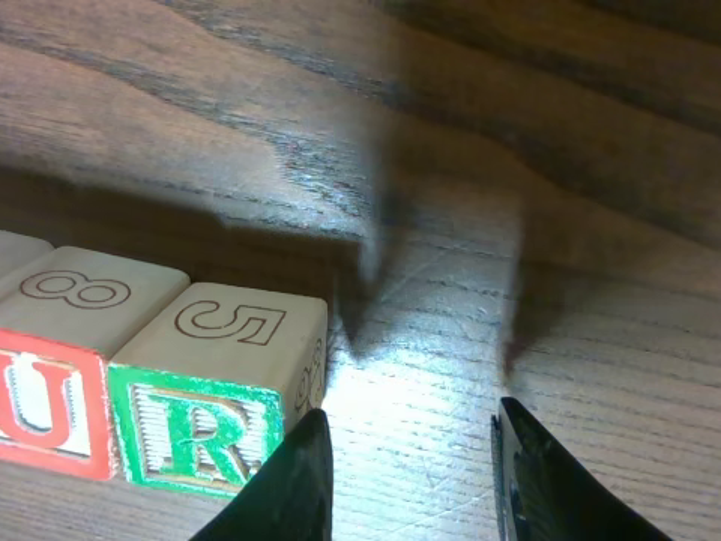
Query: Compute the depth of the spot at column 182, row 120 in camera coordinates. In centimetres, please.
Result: 9
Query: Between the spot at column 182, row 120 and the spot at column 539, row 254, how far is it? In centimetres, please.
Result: 7
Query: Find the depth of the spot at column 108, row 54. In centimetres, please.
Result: 9
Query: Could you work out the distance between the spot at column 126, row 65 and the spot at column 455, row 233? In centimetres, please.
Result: 7
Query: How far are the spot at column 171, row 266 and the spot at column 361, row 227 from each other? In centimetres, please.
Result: 4
